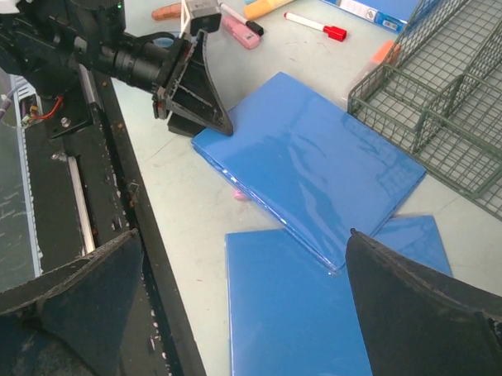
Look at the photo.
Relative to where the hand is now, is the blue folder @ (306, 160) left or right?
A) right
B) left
A) right
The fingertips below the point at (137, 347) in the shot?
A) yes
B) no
B) no
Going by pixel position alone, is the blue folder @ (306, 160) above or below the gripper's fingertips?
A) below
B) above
B) above
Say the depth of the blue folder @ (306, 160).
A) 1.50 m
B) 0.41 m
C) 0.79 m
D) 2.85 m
B) 0.41 m
